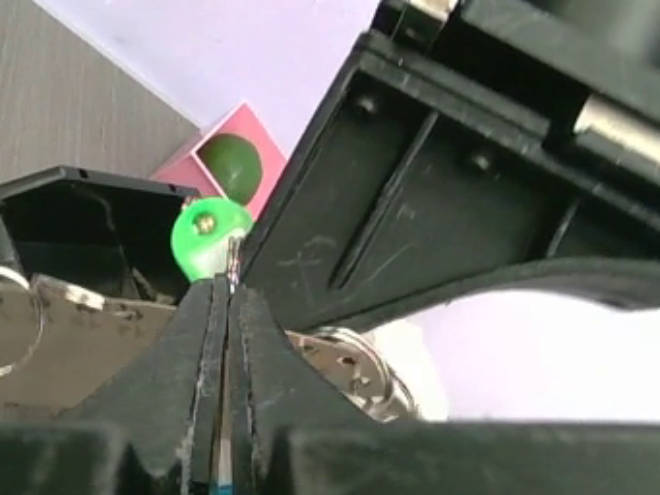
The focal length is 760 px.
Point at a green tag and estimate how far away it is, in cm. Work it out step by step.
Location: (208, 221)
Endpoints: (184, 271), (229, 199)
Size in the image = √((229 − 184)² + (271 − 199)²) = 85 px
Actual size ≈ 2.1 cm
Distance from the camera = focal length × actual size / size in the image = 760 × 2.1 / 85 = 18.8 cm
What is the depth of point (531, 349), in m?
0.796
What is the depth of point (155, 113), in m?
0.726
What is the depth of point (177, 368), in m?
0.098
